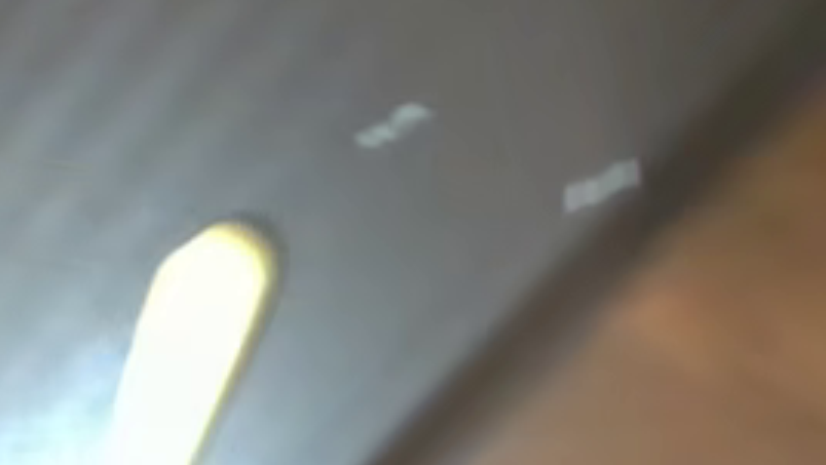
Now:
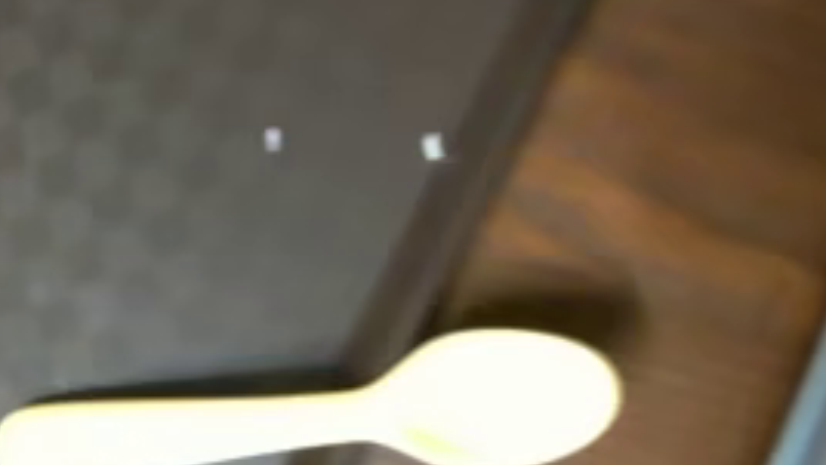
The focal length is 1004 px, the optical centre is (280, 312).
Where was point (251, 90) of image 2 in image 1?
[419, 65]
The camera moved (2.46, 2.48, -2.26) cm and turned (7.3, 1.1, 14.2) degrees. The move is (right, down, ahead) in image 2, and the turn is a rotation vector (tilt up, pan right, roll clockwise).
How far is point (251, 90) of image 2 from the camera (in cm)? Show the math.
Match in image 1: (419, 65)
Lens distortion: small
With the camera's turn undone = (419, 65) rotated by (-7.3, -1.1, -14.2) degrees = (349, 173)
Shift in x = 349 - 251 = 98 px
Pixels from centre = 349 - 280 = 69 px
Depth = (focal length * move right - pixels from centre * move ahead) / shift = (1004 * 2.46 - 69 * (-2.26)) / 98 = (2469.84 - (-155.94)) / 98 = 2625.78 / 98 = 26.8 cm
